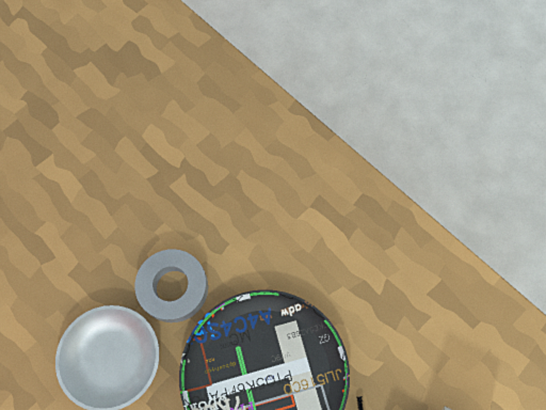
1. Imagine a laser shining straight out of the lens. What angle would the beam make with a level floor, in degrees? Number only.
71
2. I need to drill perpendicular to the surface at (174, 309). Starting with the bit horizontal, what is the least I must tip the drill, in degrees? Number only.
90
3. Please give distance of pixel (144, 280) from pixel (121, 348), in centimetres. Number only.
6.4
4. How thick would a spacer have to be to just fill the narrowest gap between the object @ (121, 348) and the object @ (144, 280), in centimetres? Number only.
0.6
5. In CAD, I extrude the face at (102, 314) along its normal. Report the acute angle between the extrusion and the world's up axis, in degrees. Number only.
47
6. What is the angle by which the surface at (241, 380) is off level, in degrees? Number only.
0
